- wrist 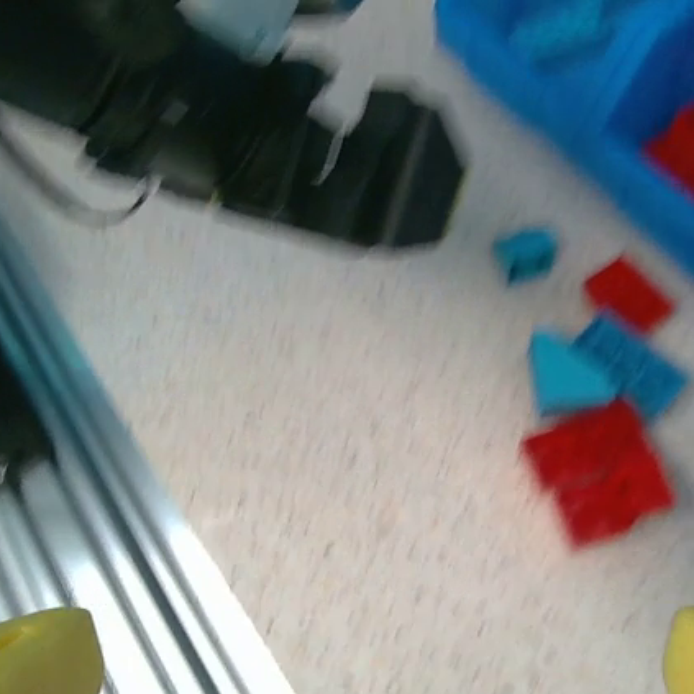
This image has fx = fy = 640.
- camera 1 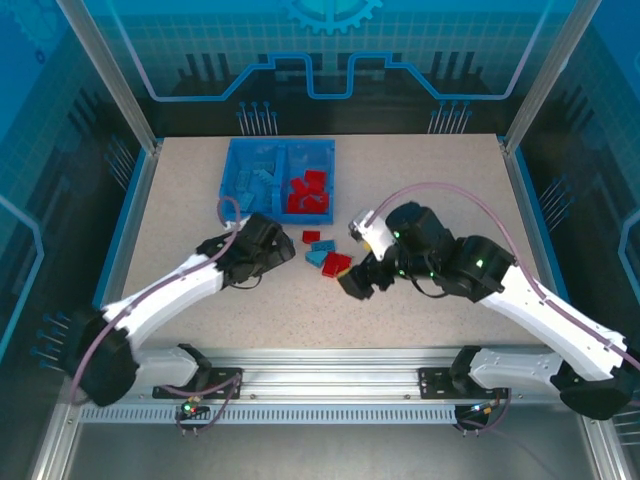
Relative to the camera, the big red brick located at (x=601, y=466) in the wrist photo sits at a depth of 35.2 centimetres.
